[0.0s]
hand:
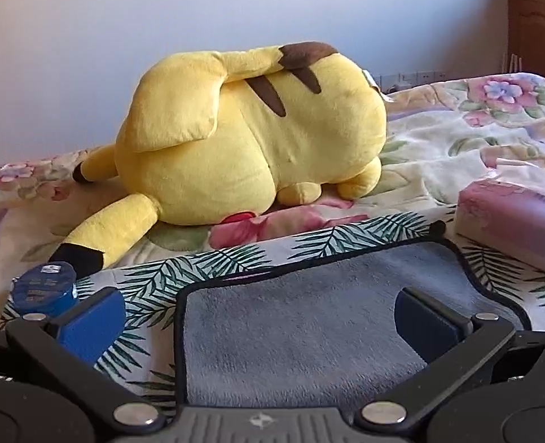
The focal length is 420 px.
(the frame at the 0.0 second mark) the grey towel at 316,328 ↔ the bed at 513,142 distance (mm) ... 581
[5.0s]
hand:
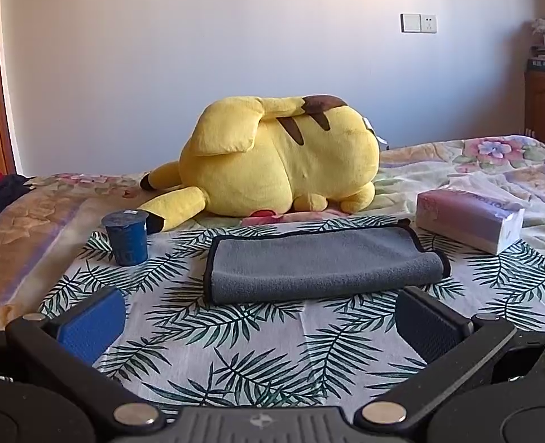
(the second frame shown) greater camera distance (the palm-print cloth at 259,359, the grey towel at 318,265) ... grey towel
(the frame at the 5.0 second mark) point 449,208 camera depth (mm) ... 590
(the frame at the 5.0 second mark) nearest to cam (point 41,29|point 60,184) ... point 60,184
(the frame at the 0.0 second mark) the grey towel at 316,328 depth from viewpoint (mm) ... 364
